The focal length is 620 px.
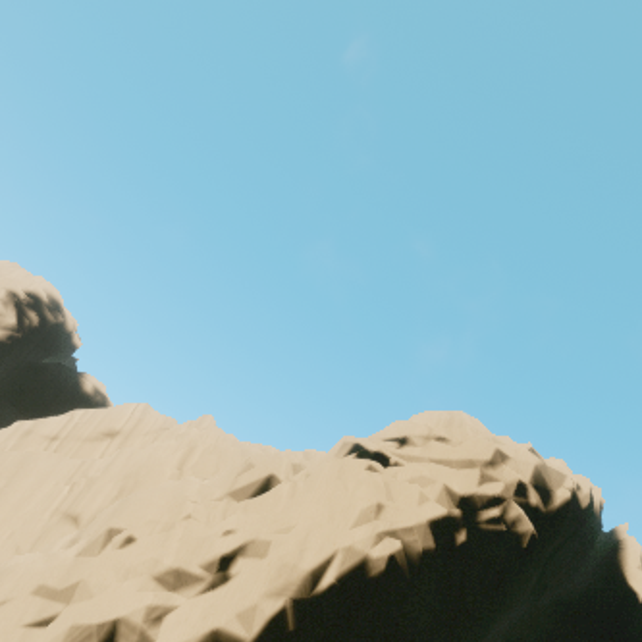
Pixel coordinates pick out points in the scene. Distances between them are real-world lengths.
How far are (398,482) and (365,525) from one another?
2.50m

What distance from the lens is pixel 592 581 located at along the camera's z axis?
2031cm

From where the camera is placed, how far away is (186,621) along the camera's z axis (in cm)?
1362

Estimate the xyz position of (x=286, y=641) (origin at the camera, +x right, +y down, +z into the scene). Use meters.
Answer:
(-0.72, 7.09, 13.17)

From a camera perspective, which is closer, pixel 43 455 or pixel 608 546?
pixel 608 546

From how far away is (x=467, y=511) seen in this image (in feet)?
54.9

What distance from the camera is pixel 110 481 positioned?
26.3 metres

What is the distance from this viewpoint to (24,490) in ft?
90.0

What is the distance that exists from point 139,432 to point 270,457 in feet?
62.4

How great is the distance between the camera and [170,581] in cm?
1460

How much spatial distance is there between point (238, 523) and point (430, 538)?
194 inches

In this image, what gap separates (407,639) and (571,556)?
28.7ft

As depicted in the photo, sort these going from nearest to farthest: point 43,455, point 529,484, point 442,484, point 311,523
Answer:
1. point 311,523
2. point 442,484
3. point 529,484
4. point 43,455

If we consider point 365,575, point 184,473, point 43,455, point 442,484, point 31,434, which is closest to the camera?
point 365,575

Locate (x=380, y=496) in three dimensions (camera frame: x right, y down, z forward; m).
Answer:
(1.59, 4.63, 15.60)

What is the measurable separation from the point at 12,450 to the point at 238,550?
2500cm

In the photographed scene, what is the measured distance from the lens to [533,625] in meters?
18.9

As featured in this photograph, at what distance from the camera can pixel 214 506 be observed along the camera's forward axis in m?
17.3

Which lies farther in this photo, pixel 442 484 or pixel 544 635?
pixel 544 635

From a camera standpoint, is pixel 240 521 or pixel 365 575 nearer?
pixel 365 575

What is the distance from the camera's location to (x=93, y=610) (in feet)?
46.3

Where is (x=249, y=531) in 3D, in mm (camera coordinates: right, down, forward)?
(-1718, 5306, 15126)

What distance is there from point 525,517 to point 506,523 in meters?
0.68
